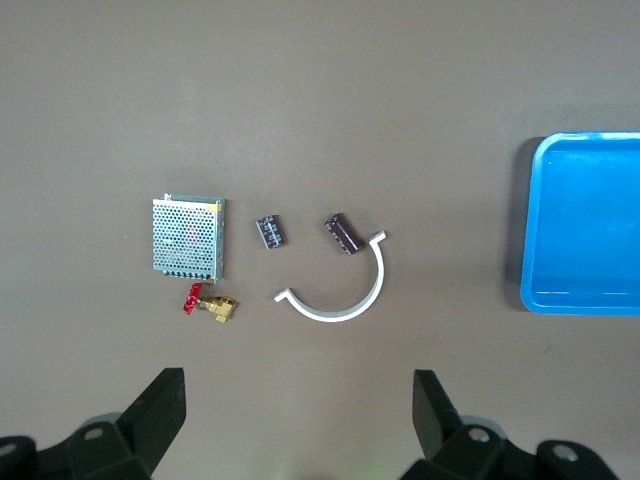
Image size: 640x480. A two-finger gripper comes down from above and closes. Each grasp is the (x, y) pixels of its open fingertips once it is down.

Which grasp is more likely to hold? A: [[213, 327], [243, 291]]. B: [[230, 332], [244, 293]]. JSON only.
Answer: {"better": "A", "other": "slips"}

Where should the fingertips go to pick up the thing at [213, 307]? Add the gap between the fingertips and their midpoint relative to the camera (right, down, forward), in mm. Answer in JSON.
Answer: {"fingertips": [[188, 289], [231, 320]], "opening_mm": 86, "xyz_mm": [-184, 99, 629]}

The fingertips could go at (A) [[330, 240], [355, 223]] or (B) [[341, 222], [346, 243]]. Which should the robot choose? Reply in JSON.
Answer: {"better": "A", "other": "too_narrow"}

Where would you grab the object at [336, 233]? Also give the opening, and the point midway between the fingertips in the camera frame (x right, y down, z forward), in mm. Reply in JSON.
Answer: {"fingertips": [[331, 242], [356, 223]], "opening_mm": 49, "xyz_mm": [32, -17, 597]}

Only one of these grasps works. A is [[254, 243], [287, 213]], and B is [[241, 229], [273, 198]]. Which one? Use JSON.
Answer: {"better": "A", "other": "slips"}

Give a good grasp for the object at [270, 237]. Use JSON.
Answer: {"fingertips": [[258, 236], [285, 225]]}

